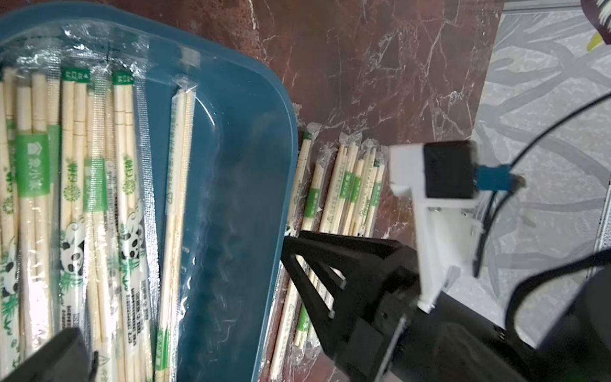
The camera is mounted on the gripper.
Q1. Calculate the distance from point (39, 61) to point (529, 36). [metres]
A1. 0.847

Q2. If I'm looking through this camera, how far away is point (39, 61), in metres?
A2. 0.135

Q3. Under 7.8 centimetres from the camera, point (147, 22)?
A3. no

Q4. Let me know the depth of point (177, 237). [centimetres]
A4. 22.2

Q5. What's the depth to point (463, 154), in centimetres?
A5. 20.5

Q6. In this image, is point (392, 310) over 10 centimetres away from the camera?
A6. yes

